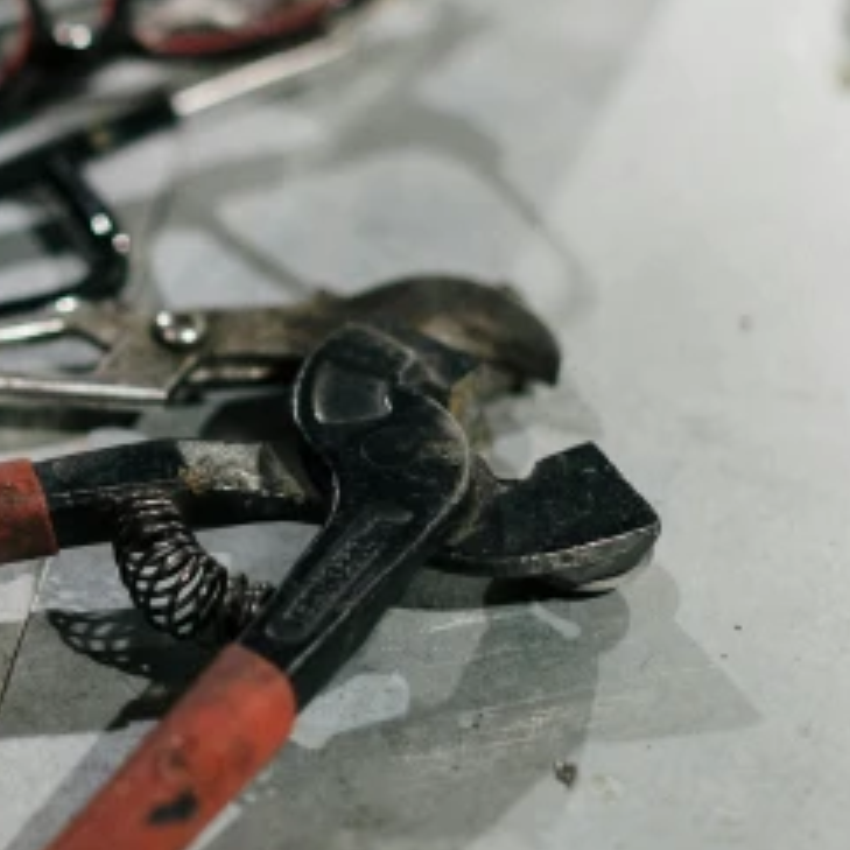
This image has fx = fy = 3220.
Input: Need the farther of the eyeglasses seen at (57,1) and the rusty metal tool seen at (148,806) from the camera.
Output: the eyeglasses
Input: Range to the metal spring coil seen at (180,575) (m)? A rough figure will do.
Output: 0.46 m
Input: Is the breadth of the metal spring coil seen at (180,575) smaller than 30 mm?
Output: yes
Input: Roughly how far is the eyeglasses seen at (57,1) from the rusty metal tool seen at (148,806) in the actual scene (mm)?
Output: 260 mm
